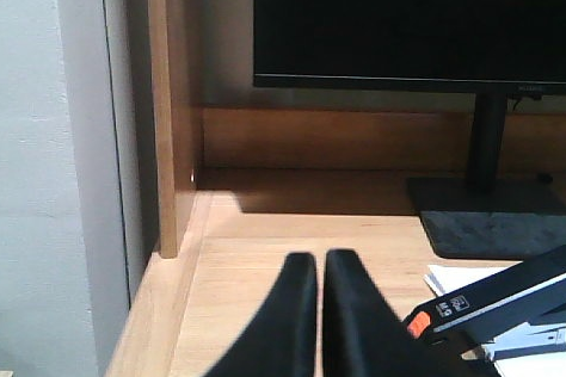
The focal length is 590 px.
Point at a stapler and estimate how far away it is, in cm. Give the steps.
Position in the image: (512, 313)
Endpoints: (490, 276), (523, 355)
Size in the image = √((523 − 490)² + (355 − 276)²) = 86 px
Real size ≈ 6.4 cm
Distance from the camera = focal length × real size ÷ size in the image = 590 × 6.4 ÷ 86 = 43.9 cm
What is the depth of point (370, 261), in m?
0.54
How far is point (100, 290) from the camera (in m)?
0.59
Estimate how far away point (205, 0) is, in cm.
69.6
